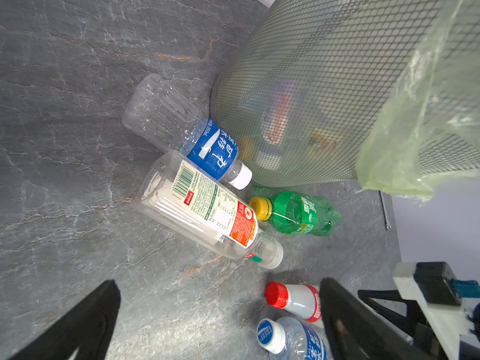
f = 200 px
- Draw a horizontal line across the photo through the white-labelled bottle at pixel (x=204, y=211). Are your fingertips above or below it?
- In the photo, the fingertips are below the white-labelled bottle at pixel (x=204, y=211).
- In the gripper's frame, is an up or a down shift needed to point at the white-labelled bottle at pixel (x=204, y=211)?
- Go down.
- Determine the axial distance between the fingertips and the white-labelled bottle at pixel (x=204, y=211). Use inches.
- 3.8 in forward.
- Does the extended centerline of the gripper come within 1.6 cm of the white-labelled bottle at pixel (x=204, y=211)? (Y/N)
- N
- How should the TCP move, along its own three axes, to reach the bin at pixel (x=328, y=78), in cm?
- It's 8.8 cm to the right, 8.1 cm up and 10.8 cm forward in the gripper's frame.
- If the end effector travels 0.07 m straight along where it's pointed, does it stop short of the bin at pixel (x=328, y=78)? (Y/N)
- Y
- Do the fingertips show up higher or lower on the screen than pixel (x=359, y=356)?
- The fingertips are higher in the photo.
